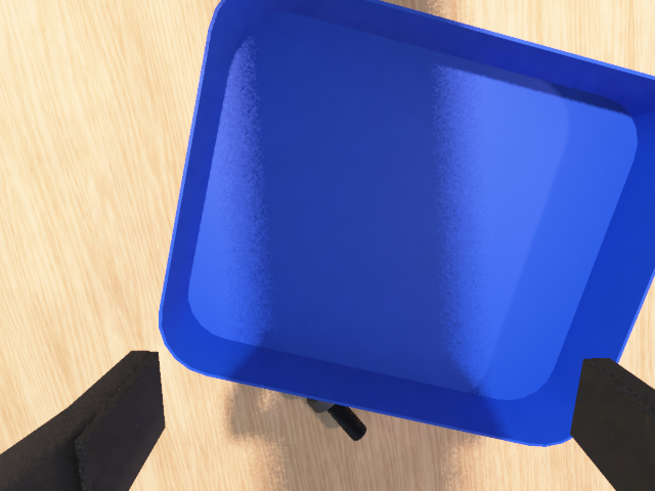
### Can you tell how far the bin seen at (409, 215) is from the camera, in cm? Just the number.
32.9

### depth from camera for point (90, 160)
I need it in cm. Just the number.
32.1

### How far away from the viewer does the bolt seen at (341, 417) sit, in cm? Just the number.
34.3

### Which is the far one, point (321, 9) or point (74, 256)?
point (74, 256)

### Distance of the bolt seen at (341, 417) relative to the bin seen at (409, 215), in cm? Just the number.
17.4

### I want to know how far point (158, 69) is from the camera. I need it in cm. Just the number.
30.8

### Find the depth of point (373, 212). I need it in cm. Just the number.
32.8

